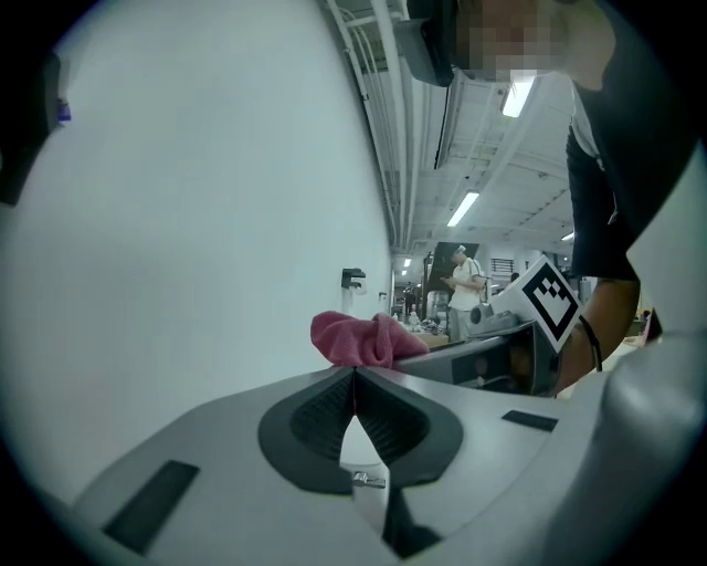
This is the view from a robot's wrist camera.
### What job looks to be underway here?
Seemingly wiping a white surface with a cloth.

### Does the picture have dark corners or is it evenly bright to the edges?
Dark corners, from a fisheye-style lens.

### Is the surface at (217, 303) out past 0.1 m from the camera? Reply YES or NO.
YES

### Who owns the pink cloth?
The photo can't tell me who owns it.

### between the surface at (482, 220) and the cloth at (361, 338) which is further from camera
surface at (482, 220)

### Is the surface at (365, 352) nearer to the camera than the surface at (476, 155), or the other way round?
surface at (365, 352)

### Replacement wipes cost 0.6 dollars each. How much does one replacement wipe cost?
0.6 dollars

